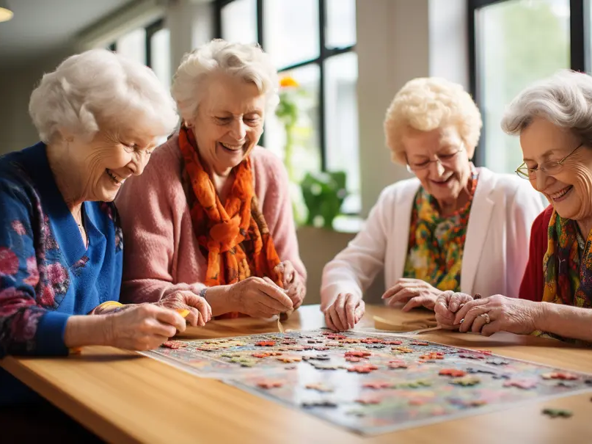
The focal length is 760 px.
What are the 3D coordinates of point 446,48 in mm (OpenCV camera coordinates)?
(817, -945, 4090)

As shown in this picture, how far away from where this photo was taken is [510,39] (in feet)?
13.3

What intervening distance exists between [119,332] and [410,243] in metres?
1.53

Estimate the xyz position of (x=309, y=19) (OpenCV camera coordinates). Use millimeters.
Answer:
(109, -1571, 5883)

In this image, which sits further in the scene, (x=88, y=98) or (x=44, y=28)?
(x=44, y=28)

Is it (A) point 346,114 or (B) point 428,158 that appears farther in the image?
(A) point 346,114

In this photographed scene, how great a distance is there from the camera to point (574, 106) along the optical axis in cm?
209

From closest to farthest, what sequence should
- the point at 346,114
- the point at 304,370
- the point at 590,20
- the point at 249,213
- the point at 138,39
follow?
the point at 304,370, the point at 249,213, the point at 590,20, the point at 346,114, the point at 138,39

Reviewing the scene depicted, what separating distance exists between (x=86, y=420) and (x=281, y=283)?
4.16 ft

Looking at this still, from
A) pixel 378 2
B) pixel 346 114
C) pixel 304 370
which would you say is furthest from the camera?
pixel 346 114

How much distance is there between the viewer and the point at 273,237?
2918 millimetres

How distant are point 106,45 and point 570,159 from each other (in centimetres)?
611

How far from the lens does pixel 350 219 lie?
530 cm

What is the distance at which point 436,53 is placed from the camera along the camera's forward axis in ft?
13.2

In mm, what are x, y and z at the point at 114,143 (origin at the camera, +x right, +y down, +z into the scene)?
(-488, -212, 2069)

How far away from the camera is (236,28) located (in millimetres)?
6923

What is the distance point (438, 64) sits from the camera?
13.3 feet

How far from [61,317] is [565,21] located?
115 inches

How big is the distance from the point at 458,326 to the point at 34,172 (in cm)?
125

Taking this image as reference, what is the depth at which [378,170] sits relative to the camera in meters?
4.41

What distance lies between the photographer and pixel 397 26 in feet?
14.0

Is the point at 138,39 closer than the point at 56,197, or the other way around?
the point at 56,197

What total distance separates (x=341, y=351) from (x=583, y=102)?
3.22 feet
